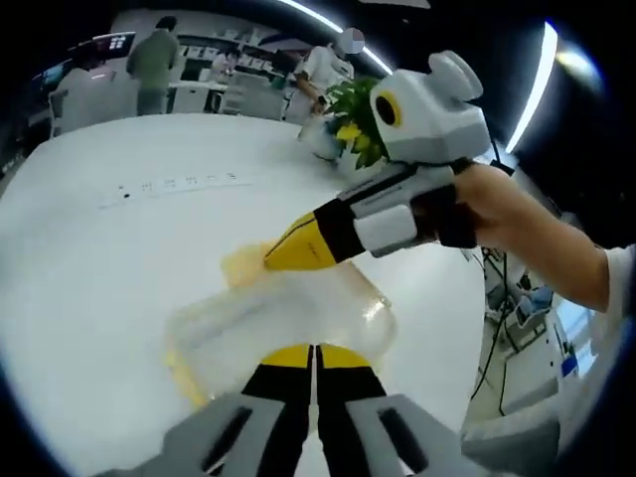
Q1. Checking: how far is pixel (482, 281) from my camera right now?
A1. 55.1 cm

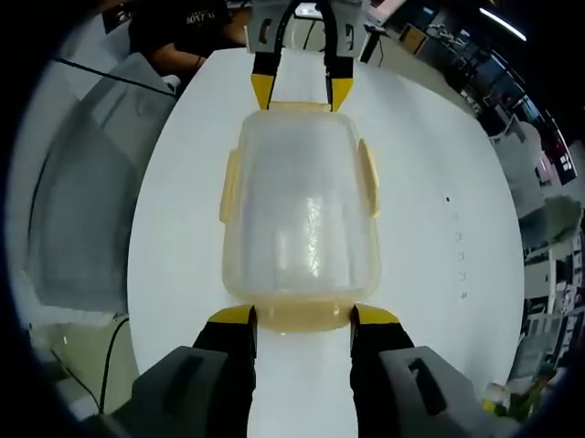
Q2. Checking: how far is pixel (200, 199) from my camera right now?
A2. 24.8 cm

